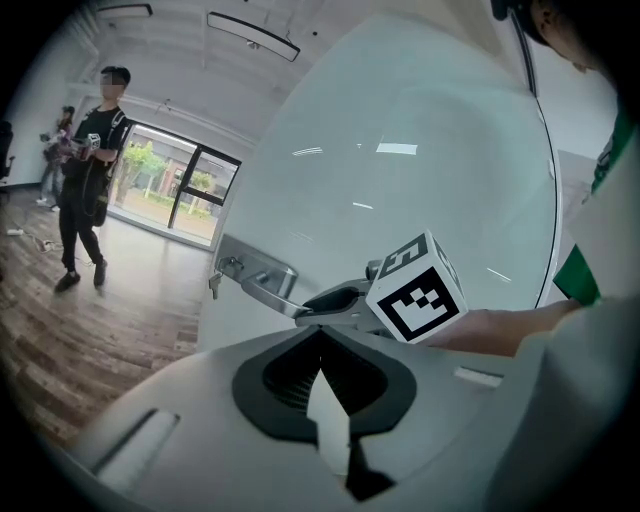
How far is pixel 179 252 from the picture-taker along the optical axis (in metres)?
1.788

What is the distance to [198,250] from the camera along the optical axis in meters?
2.177

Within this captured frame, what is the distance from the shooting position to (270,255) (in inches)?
10.32

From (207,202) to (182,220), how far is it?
1.926 ft

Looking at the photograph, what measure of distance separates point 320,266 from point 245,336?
229 millimetres

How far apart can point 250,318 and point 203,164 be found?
316.7cm

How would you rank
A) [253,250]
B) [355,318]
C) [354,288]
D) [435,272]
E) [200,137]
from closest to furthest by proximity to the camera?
[435,272] < [355,318] < [354,288] < [253,250] < [200,137]

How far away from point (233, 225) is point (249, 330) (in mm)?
217

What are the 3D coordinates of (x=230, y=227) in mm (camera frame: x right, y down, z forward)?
(-173, -48, 267)

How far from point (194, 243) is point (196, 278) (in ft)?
3.432

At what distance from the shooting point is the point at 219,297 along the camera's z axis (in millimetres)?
276

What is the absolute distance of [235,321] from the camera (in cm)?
28.0

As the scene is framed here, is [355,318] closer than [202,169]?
Yes

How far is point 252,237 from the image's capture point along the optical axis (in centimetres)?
26.2

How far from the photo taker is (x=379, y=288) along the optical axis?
0.108 metres

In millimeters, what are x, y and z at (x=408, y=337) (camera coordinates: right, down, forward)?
(74, 71, 106)

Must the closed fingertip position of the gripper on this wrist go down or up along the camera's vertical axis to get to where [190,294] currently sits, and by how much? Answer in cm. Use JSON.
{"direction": "down", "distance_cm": 39.2}

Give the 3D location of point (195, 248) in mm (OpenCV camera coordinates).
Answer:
(-2141, -66, 2175)

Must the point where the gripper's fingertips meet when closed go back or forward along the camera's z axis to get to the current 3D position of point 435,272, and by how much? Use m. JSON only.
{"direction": "back", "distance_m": 0.023}

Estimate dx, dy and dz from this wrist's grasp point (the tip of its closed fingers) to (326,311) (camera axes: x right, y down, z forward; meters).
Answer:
(0.000, 0.021, 0.071)

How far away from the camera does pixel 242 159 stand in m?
2.256

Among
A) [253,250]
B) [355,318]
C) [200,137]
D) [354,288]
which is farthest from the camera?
[200,137]

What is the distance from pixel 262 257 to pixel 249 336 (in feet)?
0.597

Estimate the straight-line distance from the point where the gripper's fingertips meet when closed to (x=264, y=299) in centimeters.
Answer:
13.5

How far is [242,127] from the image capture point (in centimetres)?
196.3

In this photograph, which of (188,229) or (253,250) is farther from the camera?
(188,229)

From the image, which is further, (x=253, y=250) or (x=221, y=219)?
(x=221, y=219)
